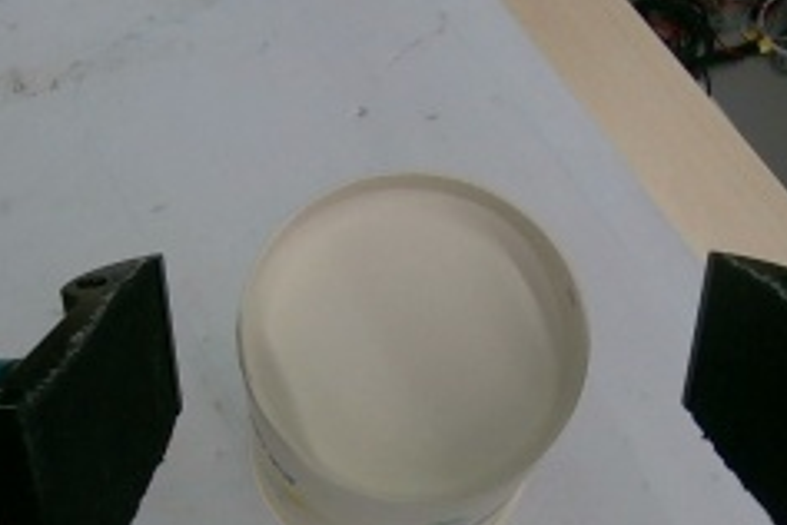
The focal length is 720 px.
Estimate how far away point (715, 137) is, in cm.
35.8
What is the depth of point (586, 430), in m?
0.291
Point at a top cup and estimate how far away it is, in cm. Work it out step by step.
Location: (413, 340)
Opposite edges: (255, 264), (536, 464)
Apparent size = √((536 − 255)² + (464 − 264)²) = 345 px
True size ≈ 5.5 cm
Distance from the camera = focal length × true size ÷ apparent size = 720 × 5.5 ÷ 345 = 11.5 cm
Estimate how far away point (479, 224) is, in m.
0.121
